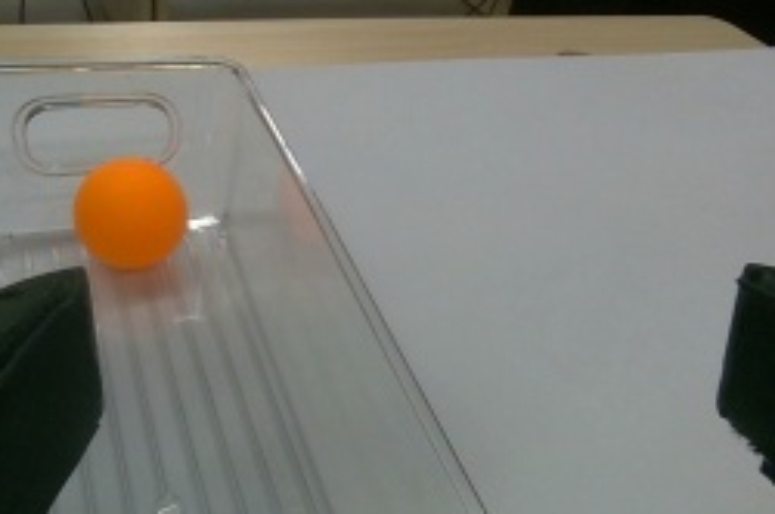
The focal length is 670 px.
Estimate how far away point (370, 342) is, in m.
0.161
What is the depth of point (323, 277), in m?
0.183
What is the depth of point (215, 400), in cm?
22.0
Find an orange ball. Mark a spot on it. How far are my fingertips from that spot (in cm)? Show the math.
Where the fingertips would meet: pixel (402, 289), depth ≈ 11.2 cm
Orange ball: pixel (128, 212), depth ≈ 22.9 cm
Ahead = object depth − fingertip depth = 22.9 − 11.2 = 11.7 cm
Right of the fingertips ≈ -8.2 cm
Down from the fingertips ≈ -1.9 cm
Total distance = √(ahead² + right² + down²) = √(11.7² + (-8.2)² + (-1.9)²) = 14.4 cm
